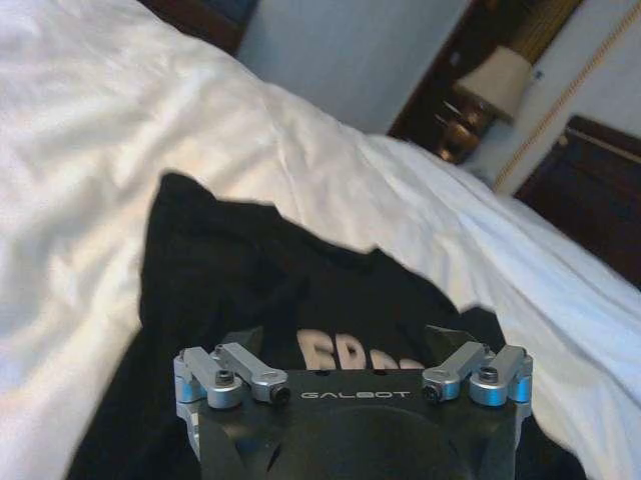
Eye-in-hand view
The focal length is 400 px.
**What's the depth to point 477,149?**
Approx. 2665 millimeters

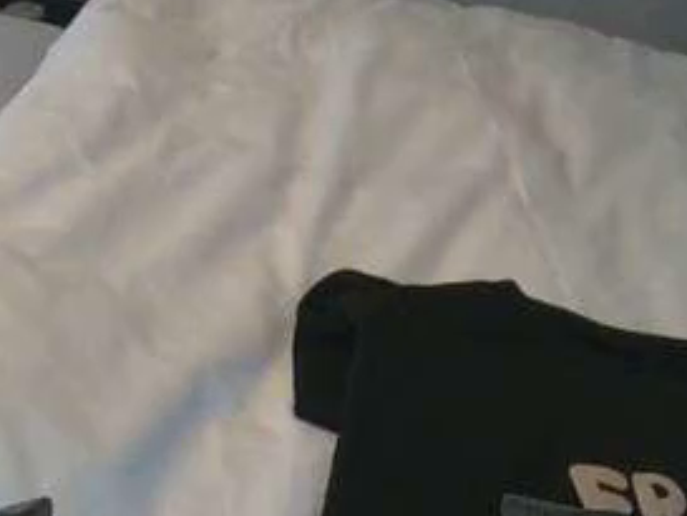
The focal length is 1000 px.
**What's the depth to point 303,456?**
Approx. 539 millimeters

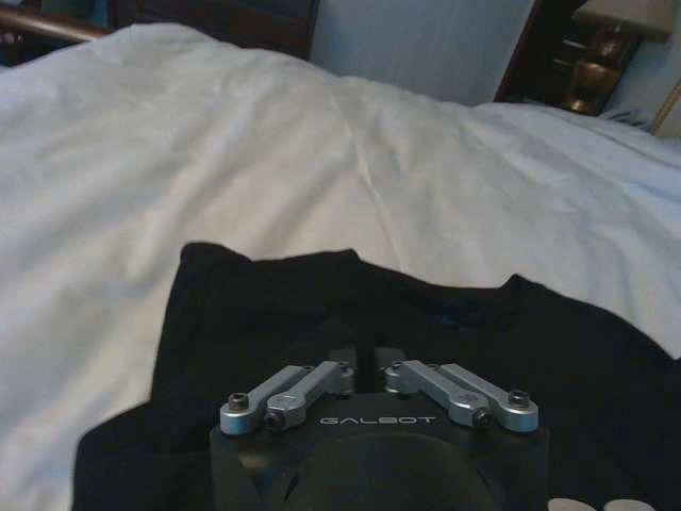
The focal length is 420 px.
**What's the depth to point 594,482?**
Approx. 233 millimeters

